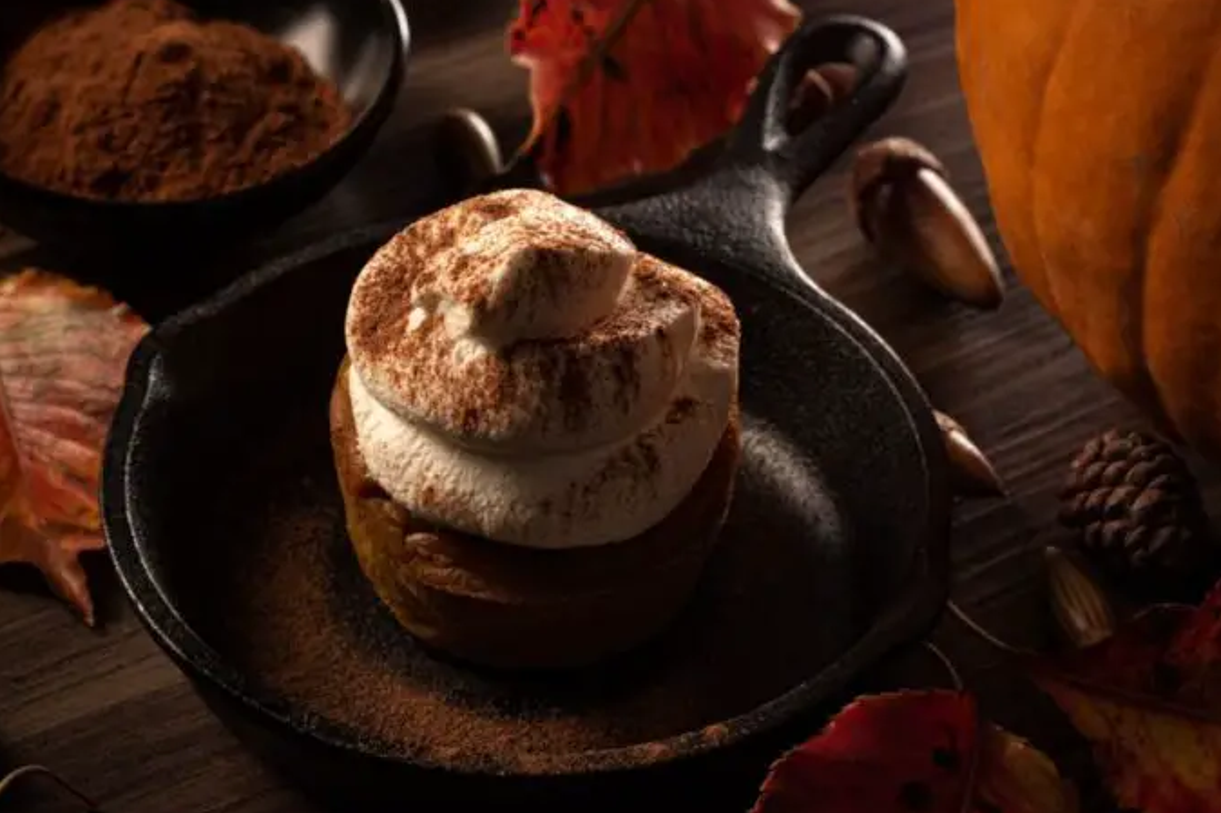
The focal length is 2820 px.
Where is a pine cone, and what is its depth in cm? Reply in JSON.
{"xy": [1136, 507], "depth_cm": 46.8}
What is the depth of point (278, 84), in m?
0.538
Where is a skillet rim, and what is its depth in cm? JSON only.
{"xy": [593, 761], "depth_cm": 39.5}
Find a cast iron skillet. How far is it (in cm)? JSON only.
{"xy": [645, 712], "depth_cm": 44.7}
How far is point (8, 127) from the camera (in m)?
0.525
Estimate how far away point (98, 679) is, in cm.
45.2
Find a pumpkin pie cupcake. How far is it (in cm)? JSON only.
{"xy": [535, 430], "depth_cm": 42.5}
